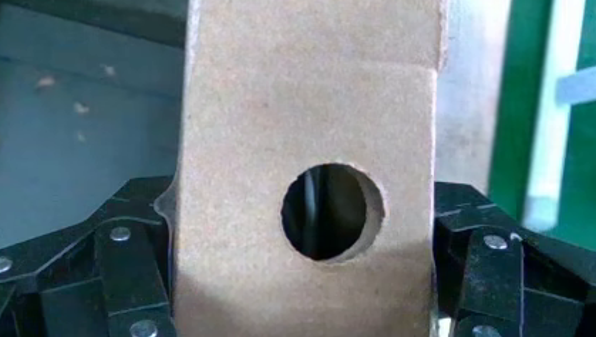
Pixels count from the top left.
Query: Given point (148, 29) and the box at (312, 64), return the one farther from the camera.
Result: point (148, 29)
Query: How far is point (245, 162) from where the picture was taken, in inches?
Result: That's 4.6 in.
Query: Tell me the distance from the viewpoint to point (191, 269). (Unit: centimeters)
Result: About 11.7 cm.
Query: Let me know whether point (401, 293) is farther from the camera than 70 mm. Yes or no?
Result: Yes.
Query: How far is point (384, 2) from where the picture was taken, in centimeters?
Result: Somewhere near 12.0 cm.
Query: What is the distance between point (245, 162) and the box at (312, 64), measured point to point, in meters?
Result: approx 0.023 m
